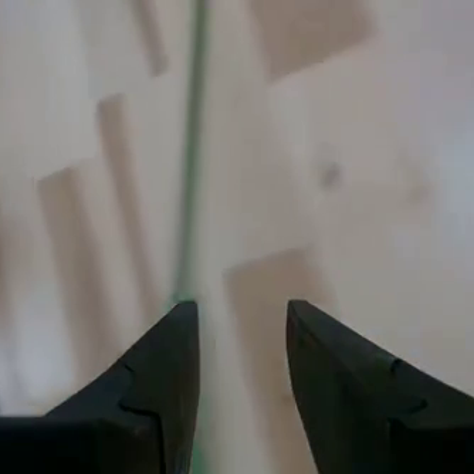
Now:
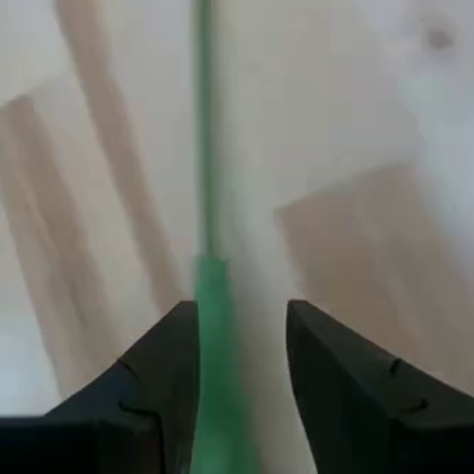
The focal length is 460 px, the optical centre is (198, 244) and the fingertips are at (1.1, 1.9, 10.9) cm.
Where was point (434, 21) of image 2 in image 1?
[330, 163]
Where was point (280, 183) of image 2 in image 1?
[228, 252]
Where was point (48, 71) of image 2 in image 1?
[86, 153]
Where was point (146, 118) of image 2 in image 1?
[149, 198]
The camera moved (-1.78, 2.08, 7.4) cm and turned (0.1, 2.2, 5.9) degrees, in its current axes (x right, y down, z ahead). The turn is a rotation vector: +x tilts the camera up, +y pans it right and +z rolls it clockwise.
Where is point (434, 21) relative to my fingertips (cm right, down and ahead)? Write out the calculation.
In image 1: (330, 163)
Lens distortion: small
Without the rotation = (330, 163) rotated by (-0.1, -2.2, -5.9) degrees = (302, 153)
Disparity in x = 302 − 434 = -132 px
Pixels from centre = 302 − 198 = 104 px
Depth = (focal length × move right − pixels from centre × move ahead) / disparity = (460 × (-1.78) − 104 × 7.4) / (-132) = (-818.8 − 769.6) / (-132) = -1588.4 / (-132) = 12.0 cm
Right of the camera = (x − centre x) × depth / focal length = (434 − 198) × 12.0 / 460 = 6.2 cm
Down from the camera = (y − centre y) × depth / focal length = (21 − 244) × 12.0 / 460 = -5.8 cm
Offset = (right, down, depth) − fingertips = (6.2, -5.8, 12.0) − (1.1, 1.9, 10.9) = (5.1, -7.7, 1.1) cm
Between the fingers? no
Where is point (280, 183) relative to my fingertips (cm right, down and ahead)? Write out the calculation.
In image 1: (228, 252)
Lens distortion: small
Without the rotation = (228, 252) rotated by (-0.1, -2.2, -5.9) degrees = (211, 251)
Disparity in x = 211 − 280 = -69 px
Pixels from centre = 211 − 198 = 13 px
Depth = (focal length × move right − pixels from centre × move ahead) / disparity = (460 × (-1.78) − 13 × 7.4) / (-69) = (-818.8 − 96.2) / (-69) = -915 / (-69) = 13.3 cm
Right of the camera = (x − centre x) × depth / focal length = (280 − 198) × 13.3 / 460 = 2.4 cm
Down from the camera = (y − centre y) × depth / focal length = (183 − 244) × 13.3 / 460 = -1.8 cm
Offset = (right, down, depth) − fingertips = (2.4, -1.8, 13.3) − (1.1, 1.9, 10.9) = (1.3, -3.7, 2.4) cm
Between the fingers? no
